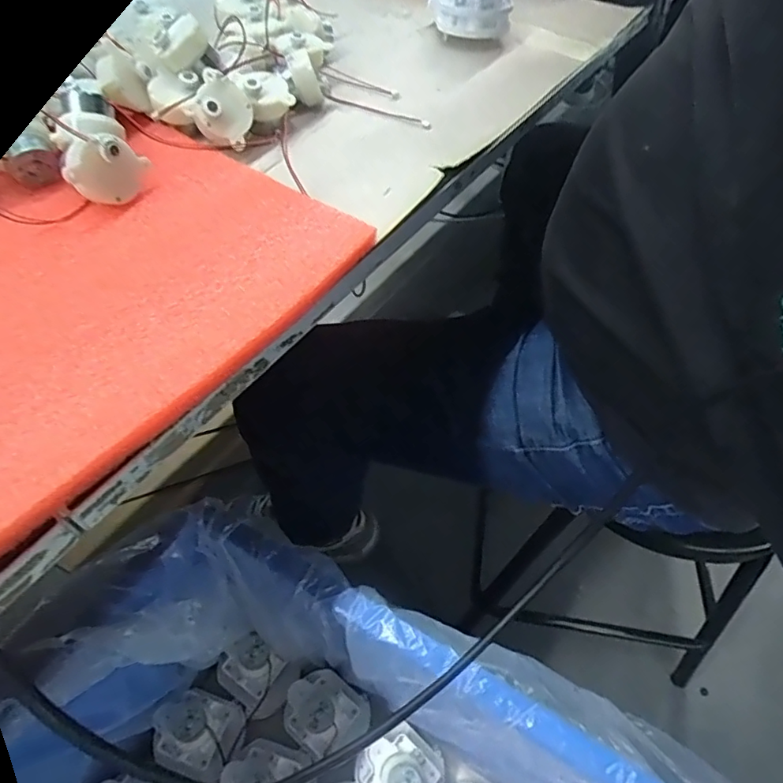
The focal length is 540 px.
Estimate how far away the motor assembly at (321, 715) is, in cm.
43.3
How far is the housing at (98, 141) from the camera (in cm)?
25.6
